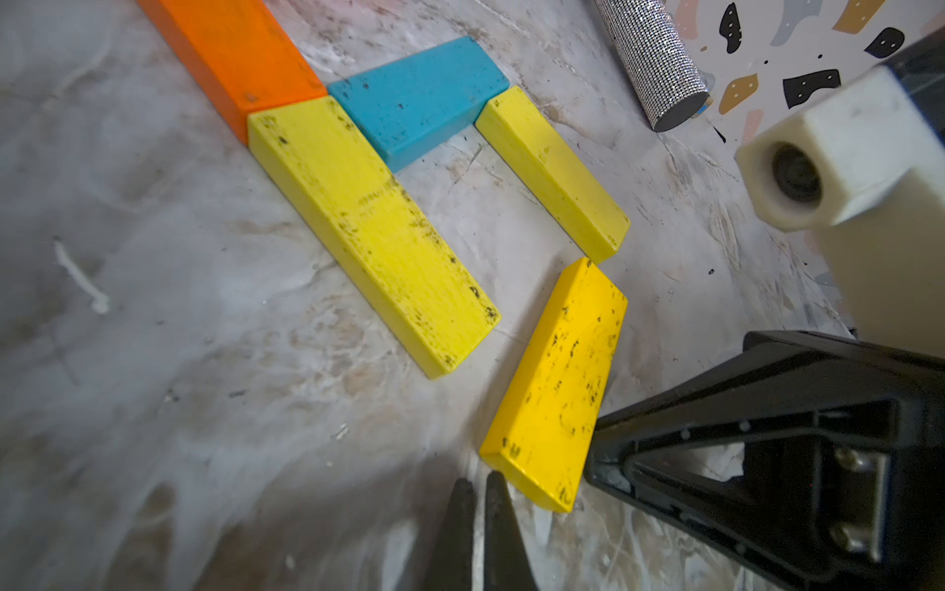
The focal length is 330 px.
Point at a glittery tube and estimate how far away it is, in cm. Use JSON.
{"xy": [667, 81], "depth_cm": 24.8}
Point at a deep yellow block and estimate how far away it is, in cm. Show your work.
Pixel: (513, 124)
Edge pixels: (491, 100), (618, 249)
Apparent span = sqrt((618 - 491)^2 + (249 - 100)^2) = 196 px
Real span: about 8.8 cm
Distance = focal length * real span / apparent span = 330 * 8.8 / 196 = 14.8 cm
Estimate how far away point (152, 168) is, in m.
0.089
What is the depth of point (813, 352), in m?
0.106
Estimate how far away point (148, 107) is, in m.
0.093
